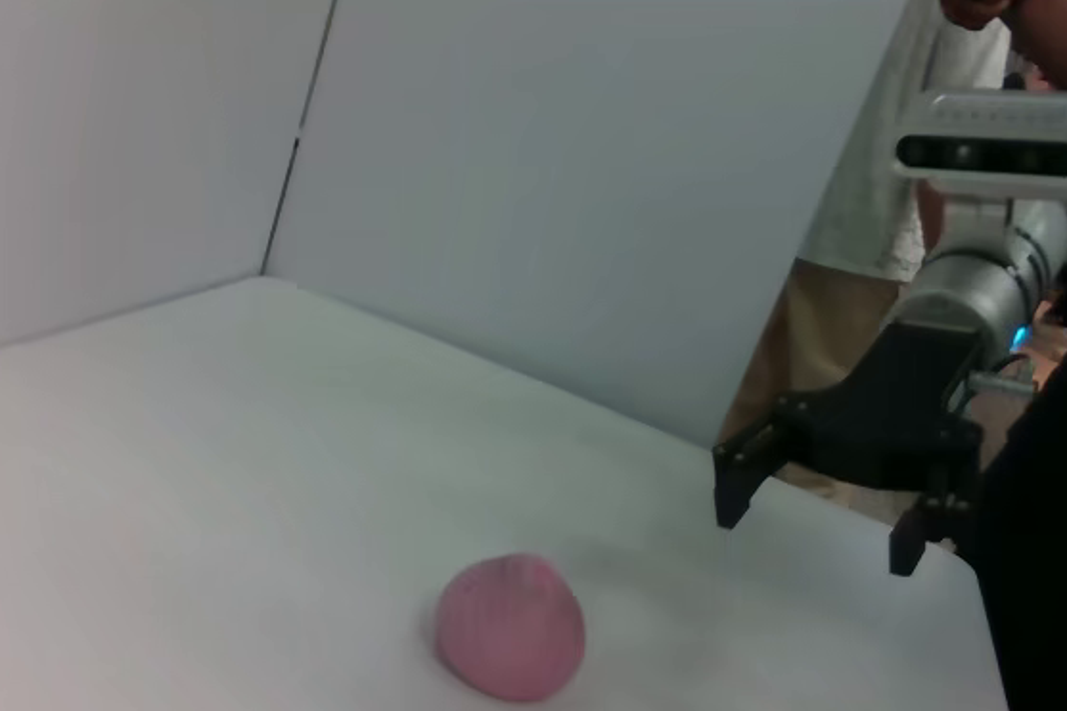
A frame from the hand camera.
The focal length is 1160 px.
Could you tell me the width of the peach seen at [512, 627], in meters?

0.063

